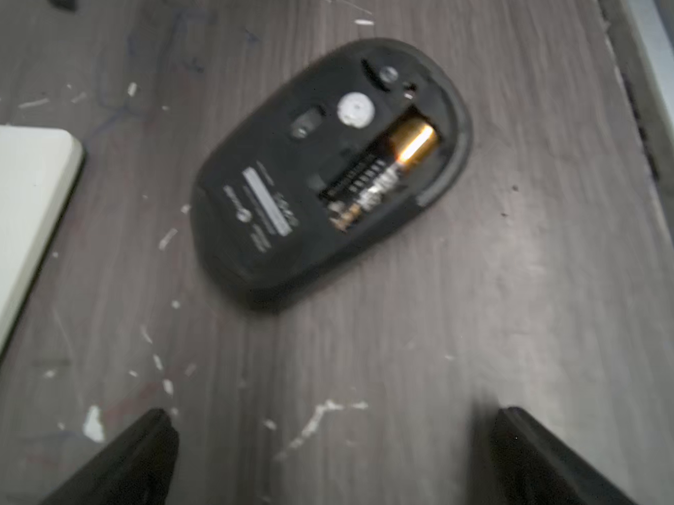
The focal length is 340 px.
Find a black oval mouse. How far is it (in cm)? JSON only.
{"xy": [347, 153], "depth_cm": 10.7}
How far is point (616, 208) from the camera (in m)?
0.11
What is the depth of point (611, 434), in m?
0.09
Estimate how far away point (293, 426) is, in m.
0.11
